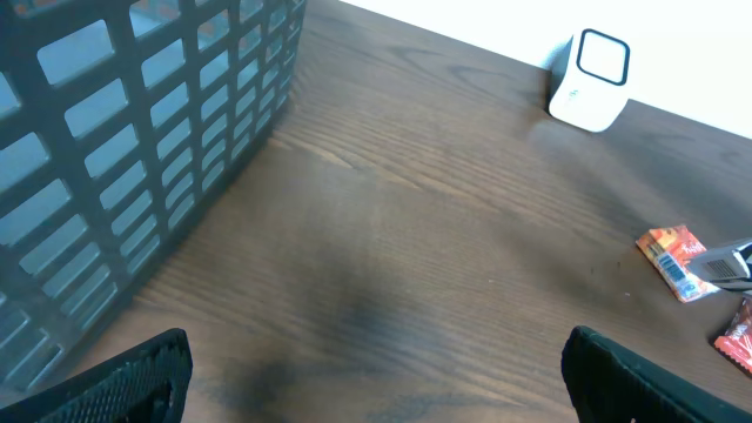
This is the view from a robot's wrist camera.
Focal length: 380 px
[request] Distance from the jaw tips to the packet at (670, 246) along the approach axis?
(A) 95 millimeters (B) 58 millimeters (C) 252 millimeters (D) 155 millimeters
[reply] C
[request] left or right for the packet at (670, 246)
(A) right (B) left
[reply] A
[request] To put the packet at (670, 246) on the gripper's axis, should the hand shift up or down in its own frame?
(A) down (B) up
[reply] A
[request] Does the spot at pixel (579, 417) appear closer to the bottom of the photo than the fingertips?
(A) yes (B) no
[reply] A
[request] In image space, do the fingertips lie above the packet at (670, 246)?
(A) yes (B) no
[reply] B
